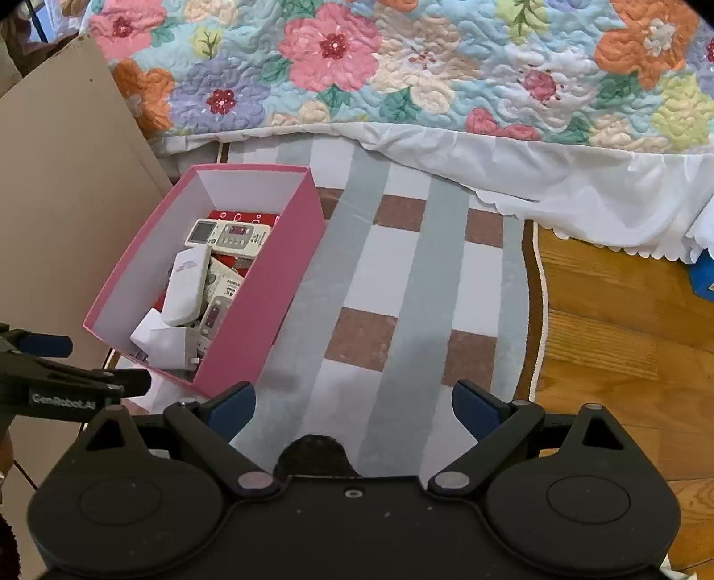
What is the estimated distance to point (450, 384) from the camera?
0.35m

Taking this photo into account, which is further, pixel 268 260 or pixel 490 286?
pixel 490 286

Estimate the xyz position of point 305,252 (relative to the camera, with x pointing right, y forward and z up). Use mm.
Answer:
(-59, 421, 75)

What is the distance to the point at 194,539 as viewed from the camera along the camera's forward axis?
3.9cm

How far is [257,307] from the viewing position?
0.34m

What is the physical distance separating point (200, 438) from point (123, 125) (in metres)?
0.51

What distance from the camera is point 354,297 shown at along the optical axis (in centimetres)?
40.9

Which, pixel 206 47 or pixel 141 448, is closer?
pixel 141 448

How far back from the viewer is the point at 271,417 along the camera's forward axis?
0.35 meters

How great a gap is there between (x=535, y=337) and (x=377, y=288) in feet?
0.67

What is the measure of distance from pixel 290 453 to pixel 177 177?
51.8cm

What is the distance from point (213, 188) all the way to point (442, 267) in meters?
0.36

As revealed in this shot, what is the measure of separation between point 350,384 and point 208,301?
0.681 ft

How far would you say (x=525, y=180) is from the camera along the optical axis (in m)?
0.39

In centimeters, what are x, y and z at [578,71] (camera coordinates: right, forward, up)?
(24.4, 22.3, 25.8)

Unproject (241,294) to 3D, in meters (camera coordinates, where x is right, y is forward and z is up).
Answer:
(-0.104, 0.302, 0.015)

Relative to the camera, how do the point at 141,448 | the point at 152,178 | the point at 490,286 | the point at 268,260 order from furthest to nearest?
the point at 152,178 → the point at 490,286 → the point at 268,260 → the point at 141,448

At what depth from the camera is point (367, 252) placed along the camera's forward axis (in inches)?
17.28

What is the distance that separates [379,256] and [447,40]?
0.30 m

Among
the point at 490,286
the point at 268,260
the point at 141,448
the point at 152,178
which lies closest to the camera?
the point at 141,448

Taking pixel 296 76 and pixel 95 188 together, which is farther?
pixel 296 76

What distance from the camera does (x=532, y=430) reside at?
0.07 meters

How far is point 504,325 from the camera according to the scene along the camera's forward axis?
0.36 m
